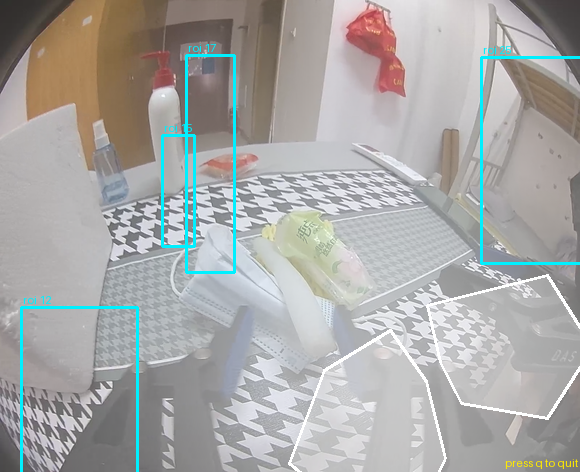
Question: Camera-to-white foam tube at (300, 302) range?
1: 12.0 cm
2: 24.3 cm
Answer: 1: 12.0 cm

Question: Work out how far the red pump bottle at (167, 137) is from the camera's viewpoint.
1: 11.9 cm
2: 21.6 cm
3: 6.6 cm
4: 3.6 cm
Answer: 2: 21.6 cm

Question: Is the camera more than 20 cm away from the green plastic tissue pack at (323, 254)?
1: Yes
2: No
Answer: 2: No

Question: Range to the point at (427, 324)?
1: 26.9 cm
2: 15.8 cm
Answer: 2: 15.8 cm

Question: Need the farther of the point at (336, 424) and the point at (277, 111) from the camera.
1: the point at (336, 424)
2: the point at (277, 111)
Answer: 2: the point at (277, 111)

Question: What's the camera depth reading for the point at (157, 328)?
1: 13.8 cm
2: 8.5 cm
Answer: 1: 13.8 cm

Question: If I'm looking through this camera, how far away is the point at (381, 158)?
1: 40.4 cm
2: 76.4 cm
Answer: 1: 40.4 cm

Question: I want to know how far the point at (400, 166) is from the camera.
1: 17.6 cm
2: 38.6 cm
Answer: 2: 38.6 cm

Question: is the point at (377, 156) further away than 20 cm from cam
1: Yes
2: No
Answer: 1: Yes

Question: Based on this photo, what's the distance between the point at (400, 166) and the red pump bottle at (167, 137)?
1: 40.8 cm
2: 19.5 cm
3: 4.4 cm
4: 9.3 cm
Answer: 1: 40.8 cm

